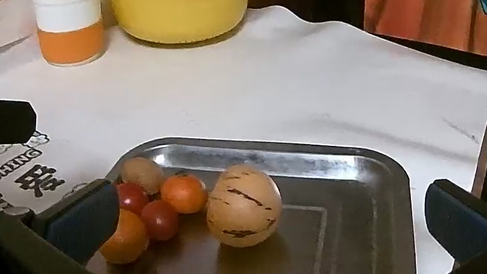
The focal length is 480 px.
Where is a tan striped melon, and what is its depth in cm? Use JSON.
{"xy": [243, 205], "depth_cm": 24.7}
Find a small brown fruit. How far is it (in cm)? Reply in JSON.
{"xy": [141, 174], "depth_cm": 30.2}
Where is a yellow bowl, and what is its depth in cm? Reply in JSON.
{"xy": [181, 2], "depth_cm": 50.5}
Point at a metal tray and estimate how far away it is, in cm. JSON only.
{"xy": [356, 158], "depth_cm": 32.1}
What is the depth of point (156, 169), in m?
0.311
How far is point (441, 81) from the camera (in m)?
0.488
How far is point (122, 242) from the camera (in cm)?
23.9
